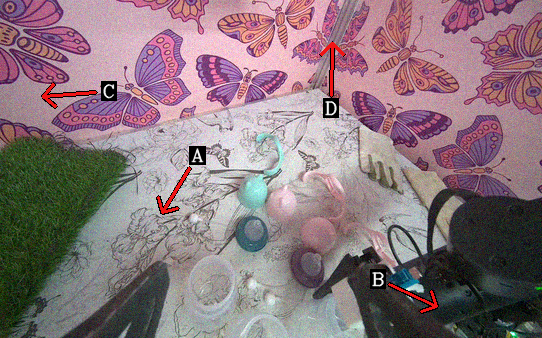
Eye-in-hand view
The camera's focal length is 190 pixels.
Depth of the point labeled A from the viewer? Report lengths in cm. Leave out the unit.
38.7

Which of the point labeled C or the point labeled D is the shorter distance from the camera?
point labeled C

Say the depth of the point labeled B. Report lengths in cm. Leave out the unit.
18.7

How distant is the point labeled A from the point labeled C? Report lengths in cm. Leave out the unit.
32.2

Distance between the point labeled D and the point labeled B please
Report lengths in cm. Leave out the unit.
84.0

